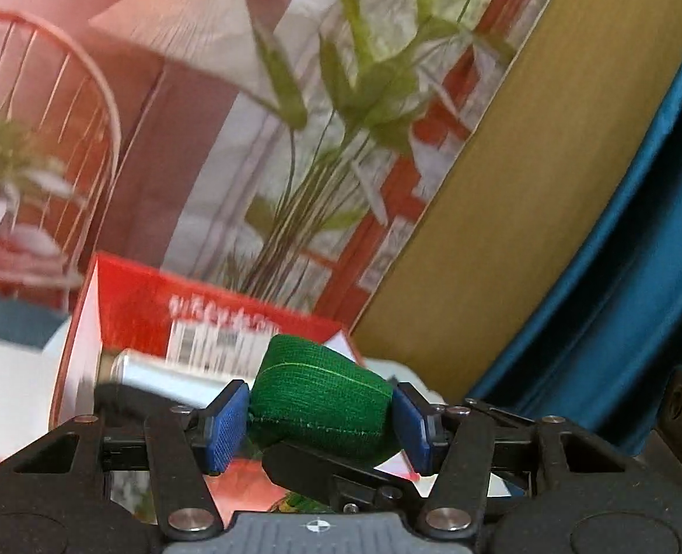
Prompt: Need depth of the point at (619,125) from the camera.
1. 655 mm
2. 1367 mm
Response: 1. 655 mm

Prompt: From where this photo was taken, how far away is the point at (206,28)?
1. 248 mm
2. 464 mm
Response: 2. 464 mm

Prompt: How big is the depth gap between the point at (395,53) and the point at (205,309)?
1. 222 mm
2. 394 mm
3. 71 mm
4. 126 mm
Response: 4. 126 mm

